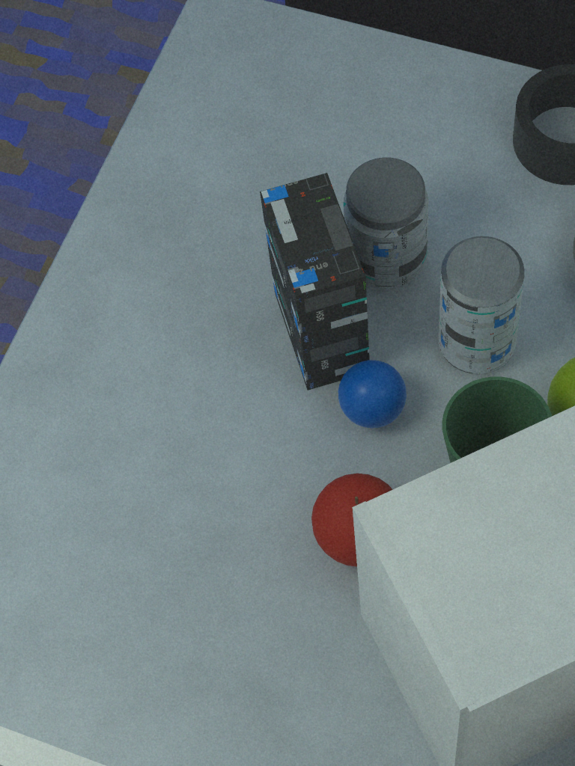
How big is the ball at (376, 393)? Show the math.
True size ~ 5.5 cm
Edges: (338, 393), (406, 393)
Apparent size = 406 - 338 = 68 px
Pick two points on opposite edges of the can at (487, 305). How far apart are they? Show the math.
True size ~ 6.4 cm
Edges: (440, 303), (520, 307)
Apparent size = sqrt((520 - 440)**2 + (307 - 303)**2) = 80 px
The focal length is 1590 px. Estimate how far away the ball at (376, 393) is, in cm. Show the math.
Depth = focal length * true size / apparent size = 1590 * 5.5 / 68 = 128.6 cm
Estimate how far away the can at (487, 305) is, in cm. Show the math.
Depth = focal length * true size / apparent size = 1590 * 6.4 / 80 = 127.2 cm
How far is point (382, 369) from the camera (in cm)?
130.4
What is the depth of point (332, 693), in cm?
123.7
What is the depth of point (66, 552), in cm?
130.6
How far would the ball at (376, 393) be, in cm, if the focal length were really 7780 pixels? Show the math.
Depth = focal length * true size / apparent size = 7780 * 5.5 / 68 = 629.3 cm
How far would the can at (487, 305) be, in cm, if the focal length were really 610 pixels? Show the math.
Depth = focal length * true size / apparent size = 610 * 6.4 / 80 = 48.8 cm
